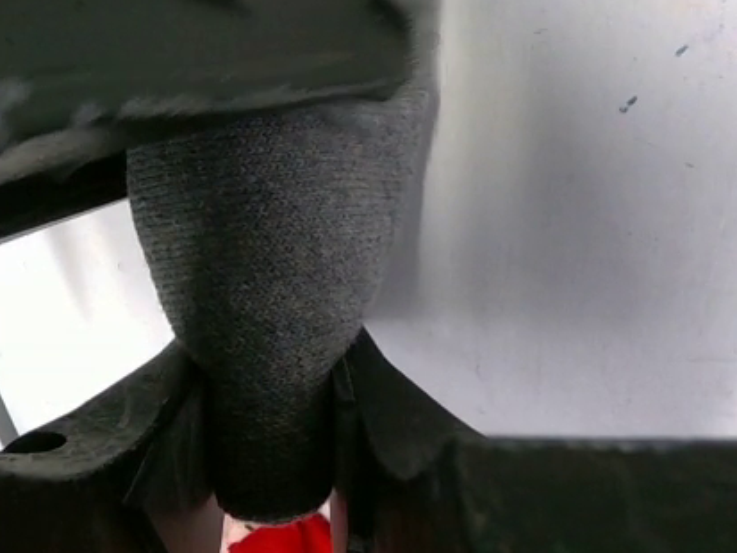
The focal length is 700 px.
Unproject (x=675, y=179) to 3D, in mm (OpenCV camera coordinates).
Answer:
(45, -14, 106)

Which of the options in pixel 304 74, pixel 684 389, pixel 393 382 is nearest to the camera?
pixel 304 74

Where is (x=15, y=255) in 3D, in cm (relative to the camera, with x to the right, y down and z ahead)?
(-10.9, -0.6, 20.8)

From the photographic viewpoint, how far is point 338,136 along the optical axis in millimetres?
96

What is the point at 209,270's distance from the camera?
10.0 centimetres

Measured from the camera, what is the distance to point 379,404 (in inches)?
3.56

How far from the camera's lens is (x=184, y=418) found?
87 mm

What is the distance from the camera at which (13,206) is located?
95mm

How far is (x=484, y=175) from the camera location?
0.120 meters

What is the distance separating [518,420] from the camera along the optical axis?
14.7cm

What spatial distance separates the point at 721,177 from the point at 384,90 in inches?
1.95

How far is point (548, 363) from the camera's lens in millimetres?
136

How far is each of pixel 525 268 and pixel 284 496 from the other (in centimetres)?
5.6

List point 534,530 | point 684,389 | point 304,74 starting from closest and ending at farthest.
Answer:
point 534,530
point 304,74
point 684,389

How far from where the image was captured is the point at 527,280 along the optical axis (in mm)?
128

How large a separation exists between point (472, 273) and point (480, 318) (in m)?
0.010

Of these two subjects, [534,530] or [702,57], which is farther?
[702,57]

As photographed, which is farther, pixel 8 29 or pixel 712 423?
pixel 712 423

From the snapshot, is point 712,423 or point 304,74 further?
point 712,423

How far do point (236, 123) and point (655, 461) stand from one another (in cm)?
7.1

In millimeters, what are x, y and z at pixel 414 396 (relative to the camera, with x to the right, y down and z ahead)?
(6, 15, 94)

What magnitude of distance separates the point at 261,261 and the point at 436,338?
56mm
